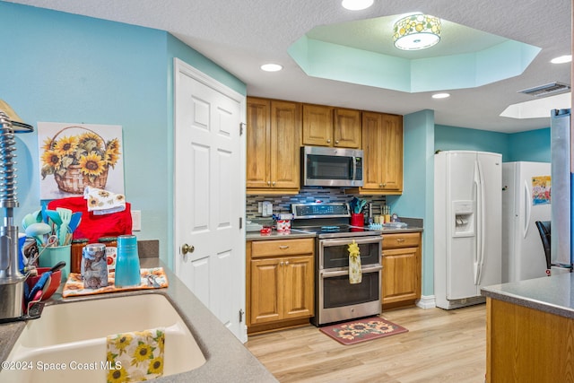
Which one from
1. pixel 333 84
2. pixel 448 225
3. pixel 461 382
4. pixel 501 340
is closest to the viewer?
pixel 501 340

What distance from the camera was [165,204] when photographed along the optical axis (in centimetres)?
201

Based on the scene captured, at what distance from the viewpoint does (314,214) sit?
3.72 meters

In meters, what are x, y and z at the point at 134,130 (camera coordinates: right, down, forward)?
(-0.87, -0.35, 1.94)

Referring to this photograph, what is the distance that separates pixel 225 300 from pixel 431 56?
108 inches

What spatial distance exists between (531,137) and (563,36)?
11.1 feet

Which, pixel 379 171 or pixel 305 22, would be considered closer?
pixel 305 22

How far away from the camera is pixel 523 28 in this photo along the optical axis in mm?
1962

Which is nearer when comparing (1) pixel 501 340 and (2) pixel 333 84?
(1) pixel 501 340

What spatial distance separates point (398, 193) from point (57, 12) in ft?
11.7

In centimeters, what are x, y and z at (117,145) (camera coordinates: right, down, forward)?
(-94, -25, 190)

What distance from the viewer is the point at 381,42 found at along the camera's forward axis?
2.78m

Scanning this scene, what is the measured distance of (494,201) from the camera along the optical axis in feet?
13.0

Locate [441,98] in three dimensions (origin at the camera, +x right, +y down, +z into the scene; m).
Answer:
(1.51, -0.91, 3.34)

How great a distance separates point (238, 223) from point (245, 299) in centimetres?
67

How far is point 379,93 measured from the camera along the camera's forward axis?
10.5ft

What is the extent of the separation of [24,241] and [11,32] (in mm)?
1155

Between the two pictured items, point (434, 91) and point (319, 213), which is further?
point (319, 213)

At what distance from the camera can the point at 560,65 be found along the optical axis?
98.4 inches

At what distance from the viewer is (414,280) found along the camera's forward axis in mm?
3801

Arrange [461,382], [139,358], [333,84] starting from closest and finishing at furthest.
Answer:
[139,358]
[461,382]
[333,84]

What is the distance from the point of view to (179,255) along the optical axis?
2137 millimetres

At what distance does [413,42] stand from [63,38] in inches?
87.2
